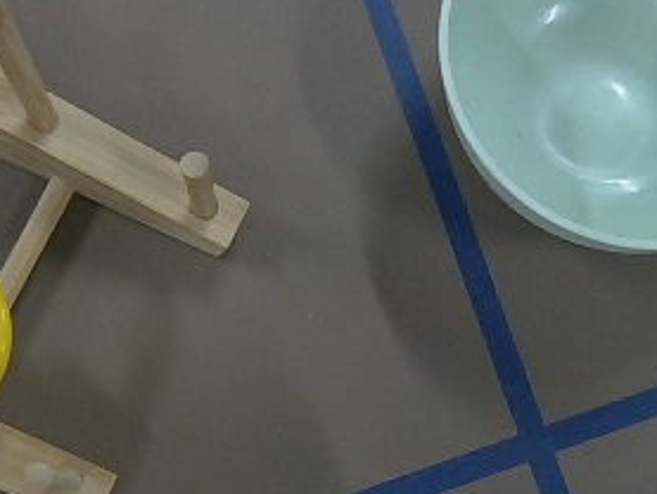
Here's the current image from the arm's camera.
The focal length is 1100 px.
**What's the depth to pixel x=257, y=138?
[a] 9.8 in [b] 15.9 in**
b

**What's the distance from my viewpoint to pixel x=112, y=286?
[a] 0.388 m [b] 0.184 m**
a

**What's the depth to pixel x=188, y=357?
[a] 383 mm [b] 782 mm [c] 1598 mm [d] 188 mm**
a

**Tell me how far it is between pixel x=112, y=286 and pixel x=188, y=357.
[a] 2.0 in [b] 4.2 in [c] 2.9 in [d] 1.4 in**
d

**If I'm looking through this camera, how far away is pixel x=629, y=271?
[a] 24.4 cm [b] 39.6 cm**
b

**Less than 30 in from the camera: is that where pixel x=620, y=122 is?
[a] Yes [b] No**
a

